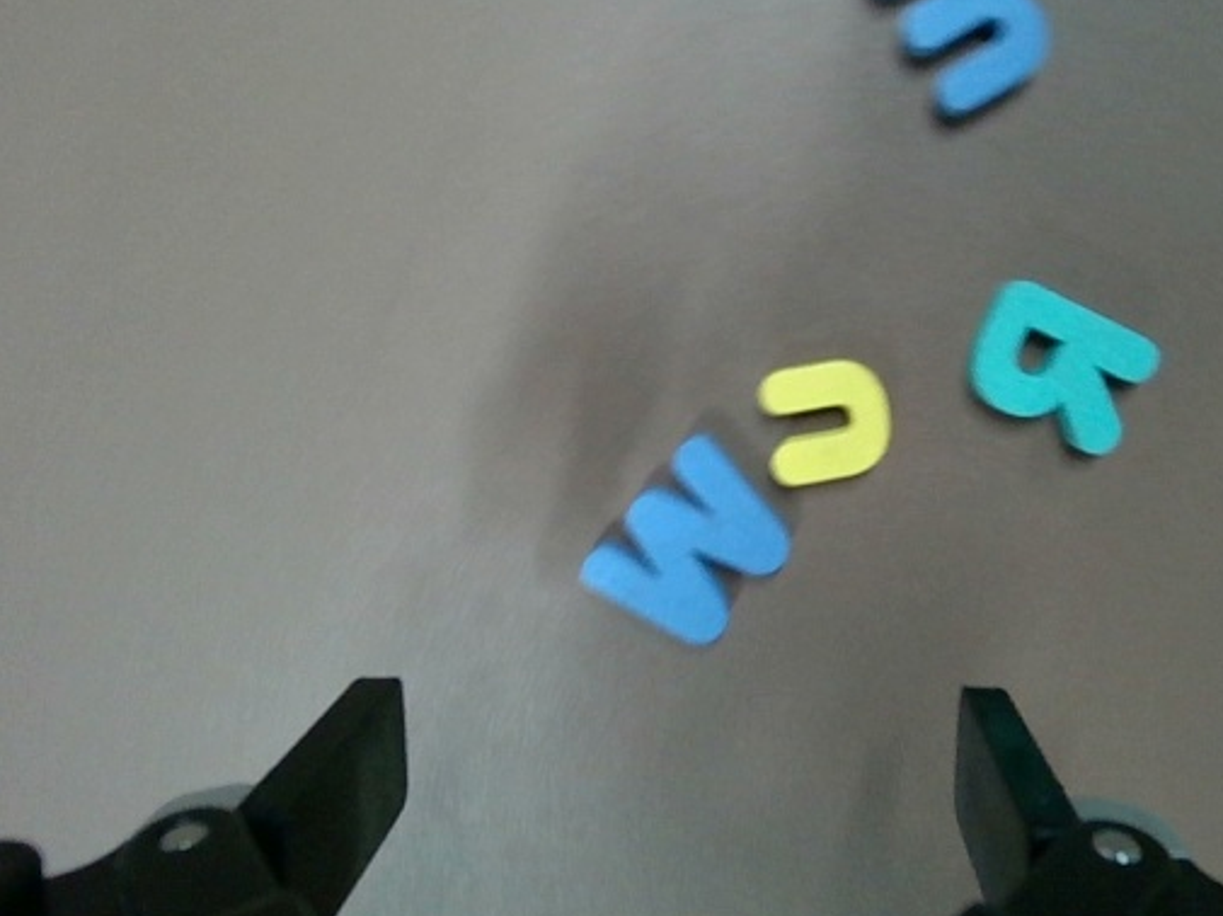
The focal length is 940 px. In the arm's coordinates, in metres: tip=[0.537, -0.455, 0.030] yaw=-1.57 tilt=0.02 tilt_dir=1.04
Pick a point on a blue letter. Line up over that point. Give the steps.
Blue letter: pixel (662, 580)
Going straight down, the gripper lands at: (696, 654)
Error right in the image ≈ -0.006 m
Error up in the image ≈ 0.018 m
Image right, in the arm's axes = (cos(yaw), sin(yaw)) = (cos(-1.57), sin(-1.57)) = (0.001, -1.000)
Image up, in the arm's axes = (-sin(yaw), cos(yaw)) = (1.000, 0.001)
Move = error right × image right + error up × image up = -0.006 × (0.001, -1.000) + 0.018 × (1.000, 0.001) = (0.018, 0.006) m
Target = tip + move = (0.537, -0.455) + (0.018, 0.006) = (0.555, -0.449) m
Length of the move = √(0.018² + 0.006²) = 0.019 m
Lined up before moving (within 0.02 m)? 0.019 < 0.02, so yes
